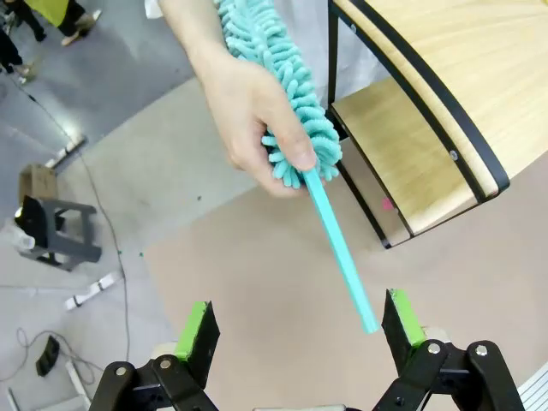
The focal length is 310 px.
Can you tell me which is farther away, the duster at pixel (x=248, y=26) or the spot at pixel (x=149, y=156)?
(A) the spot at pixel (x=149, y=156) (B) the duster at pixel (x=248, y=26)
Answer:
A
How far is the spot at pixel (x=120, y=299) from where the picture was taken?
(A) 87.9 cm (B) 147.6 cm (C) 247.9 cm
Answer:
B
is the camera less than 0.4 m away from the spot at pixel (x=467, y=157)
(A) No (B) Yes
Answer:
B
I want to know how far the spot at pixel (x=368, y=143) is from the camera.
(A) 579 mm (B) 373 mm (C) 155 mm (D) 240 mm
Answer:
B
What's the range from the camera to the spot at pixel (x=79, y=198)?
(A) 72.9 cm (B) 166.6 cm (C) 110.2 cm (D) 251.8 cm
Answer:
B
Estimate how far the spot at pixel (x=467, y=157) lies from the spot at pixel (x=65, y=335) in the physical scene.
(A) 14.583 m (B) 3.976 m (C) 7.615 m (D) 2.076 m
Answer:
D
